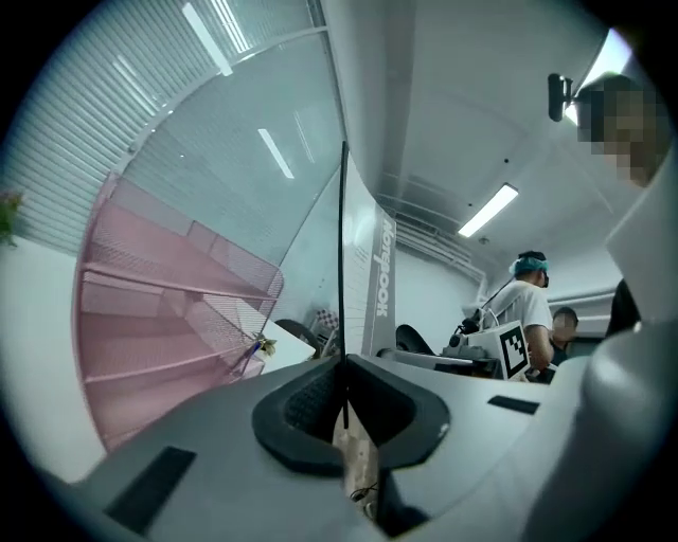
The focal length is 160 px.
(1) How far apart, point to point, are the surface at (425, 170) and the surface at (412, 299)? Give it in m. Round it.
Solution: 2.5 m.
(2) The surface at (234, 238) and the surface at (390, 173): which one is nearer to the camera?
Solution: The surface at (234, 238).
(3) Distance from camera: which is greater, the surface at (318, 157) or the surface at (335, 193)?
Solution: The surface at (335, 193).
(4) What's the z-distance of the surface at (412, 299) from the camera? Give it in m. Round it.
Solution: 3.2 m.
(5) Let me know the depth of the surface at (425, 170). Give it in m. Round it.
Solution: 2.1 m.
